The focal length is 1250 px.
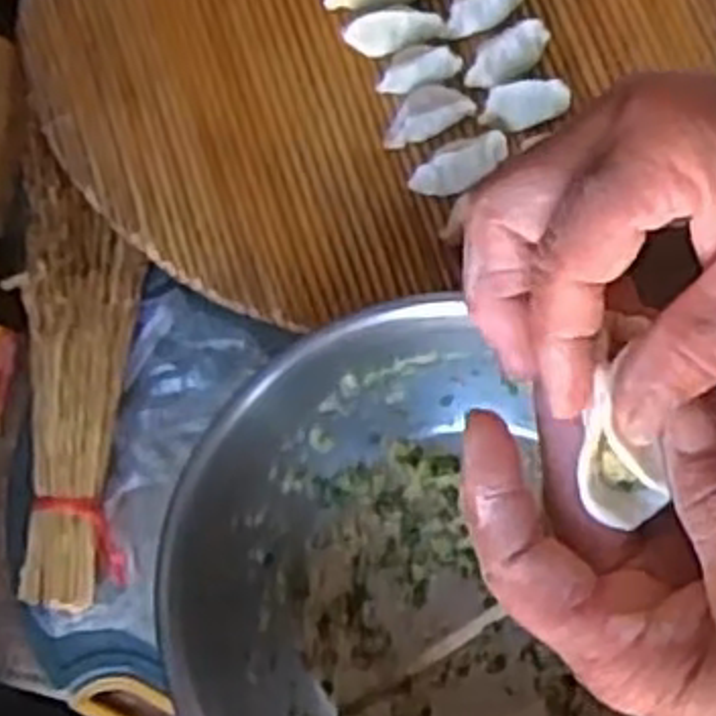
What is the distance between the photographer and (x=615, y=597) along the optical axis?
313 mm

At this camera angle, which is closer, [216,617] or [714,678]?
[714,678]

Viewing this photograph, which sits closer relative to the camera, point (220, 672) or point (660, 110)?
point (660, 110)

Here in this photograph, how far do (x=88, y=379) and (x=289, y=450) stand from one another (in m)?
0.12

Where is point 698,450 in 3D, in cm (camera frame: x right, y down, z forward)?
(8.7, 2.4, 31.1)

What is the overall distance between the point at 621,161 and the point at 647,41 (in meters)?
0.44

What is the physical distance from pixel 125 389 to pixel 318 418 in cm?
12.2

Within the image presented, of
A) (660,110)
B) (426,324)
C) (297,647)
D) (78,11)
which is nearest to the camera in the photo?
(660,110)

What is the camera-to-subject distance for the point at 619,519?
324 mm

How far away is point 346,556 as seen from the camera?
700mm

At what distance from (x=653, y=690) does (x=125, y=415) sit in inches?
18.21

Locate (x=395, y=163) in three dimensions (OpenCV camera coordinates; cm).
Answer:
(2.2, -10.8, 70.4)

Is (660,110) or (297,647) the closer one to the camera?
(660,110)

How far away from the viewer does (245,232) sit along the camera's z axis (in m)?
0.70

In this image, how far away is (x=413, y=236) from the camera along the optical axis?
69.0 cm

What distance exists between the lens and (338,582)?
2.293 feet

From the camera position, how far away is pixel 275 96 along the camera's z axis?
0.73 metres

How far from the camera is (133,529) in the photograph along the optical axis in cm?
68.3

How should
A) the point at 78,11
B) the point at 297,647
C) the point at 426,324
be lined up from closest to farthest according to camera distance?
the point at 426,324 < the point at 297,647 < the point at 78,11

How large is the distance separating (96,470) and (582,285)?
17.70 inches

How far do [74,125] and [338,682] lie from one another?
34.6 centimetres

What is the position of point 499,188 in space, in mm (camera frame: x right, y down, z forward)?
(36, -43, 319)

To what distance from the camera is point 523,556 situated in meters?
0.32
